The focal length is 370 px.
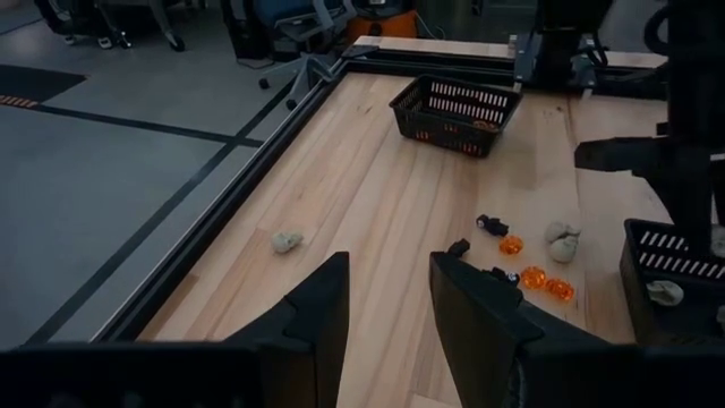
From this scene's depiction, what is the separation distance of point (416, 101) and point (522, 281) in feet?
1.066

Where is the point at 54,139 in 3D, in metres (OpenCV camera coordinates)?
(-1.861, -0.404, 2.178)

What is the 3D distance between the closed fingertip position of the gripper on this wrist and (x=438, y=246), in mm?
290

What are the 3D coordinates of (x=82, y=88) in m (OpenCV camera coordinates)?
(-2.077, -0.869, 2.664)

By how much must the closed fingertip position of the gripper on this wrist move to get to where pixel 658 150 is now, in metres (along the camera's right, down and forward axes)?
(0.195, -0.059, 0.144)

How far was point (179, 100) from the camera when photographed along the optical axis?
2459 millimetres

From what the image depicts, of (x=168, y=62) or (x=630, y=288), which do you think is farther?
(x=168, y=62)

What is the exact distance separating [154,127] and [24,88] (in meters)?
1.397

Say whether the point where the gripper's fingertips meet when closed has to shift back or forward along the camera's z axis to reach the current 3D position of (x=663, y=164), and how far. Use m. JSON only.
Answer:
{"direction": "forward", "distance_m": 0.151}

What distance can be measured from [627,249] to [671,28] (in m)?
0.179

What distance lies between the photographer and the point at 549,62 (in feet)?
1.925

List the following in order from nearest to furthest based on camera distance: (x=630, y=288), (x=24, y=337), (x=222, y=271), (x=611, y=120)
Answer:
(x=630, y=288)
(x=222, y=271)
(x=611, y=120)
(x=24, y=337)

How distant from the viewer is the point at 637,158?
255mm

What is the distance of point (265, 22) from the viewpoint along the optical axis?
2.062 meters

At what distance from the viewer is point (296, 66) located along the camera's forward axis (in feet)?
8.480

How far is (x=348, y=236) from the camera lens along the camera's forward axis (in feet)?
1.339

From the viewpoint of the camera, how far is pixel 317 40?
231.3 centimetres

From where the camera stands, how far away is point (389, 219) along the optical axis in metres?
0.422

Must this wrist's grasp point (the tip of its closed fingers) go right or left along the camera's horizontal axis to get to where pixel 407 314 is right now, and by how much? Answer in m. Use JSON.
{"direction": "right", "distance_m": 0.028}

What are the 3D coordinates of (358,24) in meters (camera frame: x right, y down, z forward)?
(-0.040, -1.131, 2.260)

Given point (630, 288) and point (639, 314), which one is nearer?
point (639, 314)

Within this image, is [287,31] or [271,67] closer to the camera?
[287,31]

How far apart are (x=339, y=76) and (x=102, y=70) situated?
3124 mm

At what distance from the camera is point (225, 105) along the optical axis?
7.793 feet

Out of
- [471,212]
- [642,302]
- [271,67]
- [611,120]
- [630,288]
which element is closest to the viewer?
[642,302]

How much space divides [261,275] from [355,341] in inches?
4.79

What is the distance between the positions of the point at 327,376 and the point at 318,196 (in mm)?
394
